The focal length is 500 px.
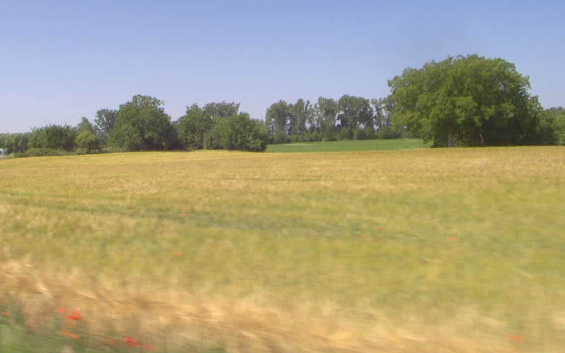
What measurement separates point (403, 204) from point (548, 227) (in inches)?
152

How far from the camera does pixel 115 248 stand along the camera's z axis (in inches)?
301

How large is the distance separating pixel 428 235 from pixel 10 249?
23.4 feet

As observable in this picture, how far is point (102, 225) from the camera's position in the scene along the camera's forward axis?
976 cm

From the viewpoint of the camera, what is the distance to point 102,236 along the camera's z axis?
29.1 feet

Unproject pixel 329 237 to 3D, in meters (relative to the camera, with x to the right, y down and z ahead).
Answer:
(0.88, 1.12, 9.84)

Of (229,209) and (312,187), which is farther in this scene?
(312,187)

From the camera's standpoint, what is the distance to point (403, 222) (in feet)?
34.7

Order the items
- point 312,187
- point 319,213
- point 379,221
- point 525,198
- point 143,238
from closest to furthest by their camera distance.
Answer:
point 143,238
point 379,221
point 319,213
point 525,198
point 312,187

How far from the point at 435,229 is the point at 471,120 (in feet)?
258

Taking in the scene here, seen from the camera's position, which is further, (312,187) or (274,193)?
(312,187)

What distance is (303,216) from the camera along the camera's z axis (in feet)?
37.0

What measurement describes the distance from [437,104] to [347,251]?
7920 centimetres

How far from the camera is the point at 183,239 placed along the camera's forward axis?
8855 mm

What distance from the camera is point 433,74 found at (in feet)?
273

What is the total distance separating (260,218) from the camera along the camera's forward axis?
11.0 meters

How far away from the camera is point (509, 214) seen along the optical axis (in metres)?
11.6

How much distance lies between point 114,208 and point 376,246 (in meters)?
7.86

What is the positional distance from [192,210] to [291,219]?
9.21 ft

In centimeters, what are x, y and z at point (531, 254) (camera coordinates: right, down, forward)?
(347, 105, 766)

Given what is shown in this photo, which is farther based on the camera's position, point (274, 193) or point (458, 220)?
point (274, 193)

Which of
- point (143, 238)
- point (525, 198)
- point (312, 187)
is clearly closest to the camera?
point (143, 238)

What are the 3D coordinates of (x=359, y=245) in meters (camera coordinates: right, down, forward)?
(1.26, 1.10, 8.65)
